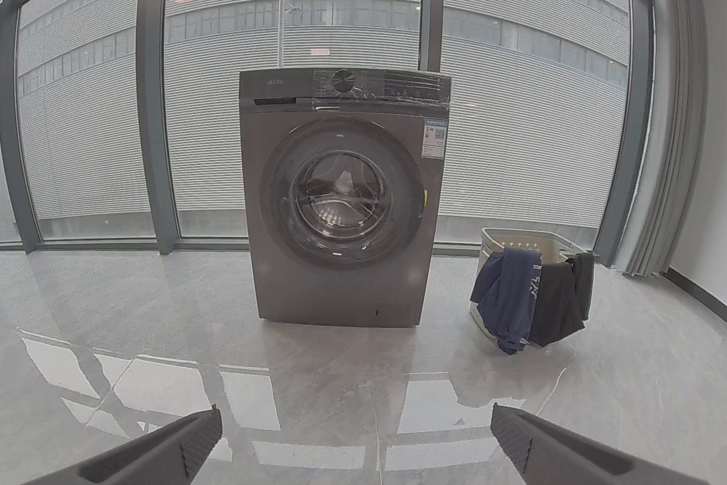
**Tell me if the washing machine at (341,149) would slide into a 140 centimetres opening without touching the sides.**
Yes.

**which one closer to camera, the washing machine at (341,149) or the laundry basket at (555,249)?**
washing machine

